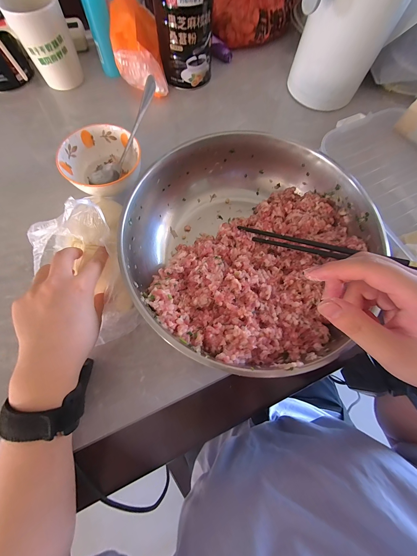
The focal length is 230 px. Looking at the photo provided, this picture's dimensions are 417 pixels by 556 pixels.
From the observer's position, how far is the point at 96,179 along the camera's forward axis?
35.0 centimetres

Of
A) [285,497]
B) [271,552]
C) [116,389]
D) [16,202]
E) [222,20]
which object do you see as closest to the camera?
[271,552]

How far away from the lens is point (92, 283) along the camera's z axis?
231mm

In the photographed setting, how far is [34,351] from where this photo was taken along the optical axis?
19.7cm

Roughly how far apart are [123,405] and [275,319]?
0.678ft

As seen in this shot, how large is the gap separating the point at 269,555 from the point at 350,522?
0.066 meters

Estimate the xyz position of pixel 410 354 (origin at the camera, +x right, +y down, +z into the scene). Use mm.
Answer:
(128, 48, 145)

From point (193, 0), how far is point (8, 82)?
36.4cm

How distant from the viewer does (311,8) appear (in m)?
0.312

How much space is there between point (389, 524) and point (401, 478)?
4.3 centimetres

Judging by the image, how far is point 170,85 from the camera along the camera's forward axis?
0.456 meters

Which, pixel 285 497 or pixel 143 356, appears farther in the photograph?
pixel 143 356

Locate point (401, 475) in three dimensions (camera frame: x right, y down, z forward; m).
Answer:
(0.164, 0.167, 0.194)

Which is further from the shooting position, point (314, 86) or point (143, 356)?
point (314, 86)

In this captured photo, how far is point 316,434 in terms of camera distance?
0.260 metres

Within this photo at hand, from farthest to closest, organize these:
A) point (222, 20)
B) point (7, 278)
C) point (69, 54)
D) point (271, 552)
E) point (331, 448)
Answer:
point (222, 20)
point (69, 54)
point (7, 278)
point (331, 448)
point (271, 552)

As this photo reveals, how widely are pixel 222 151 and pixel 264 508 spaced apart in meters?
0.408

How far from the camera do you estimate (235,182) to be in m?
0.368

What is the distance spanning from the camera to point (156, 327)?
0.745 ft

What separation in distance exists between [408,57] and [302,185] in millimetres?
367

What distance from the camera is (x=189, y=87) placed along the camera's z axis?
454mm

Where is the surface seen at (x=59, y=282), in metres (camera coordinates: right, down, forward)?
(-0.137, 0.004, 0.211)
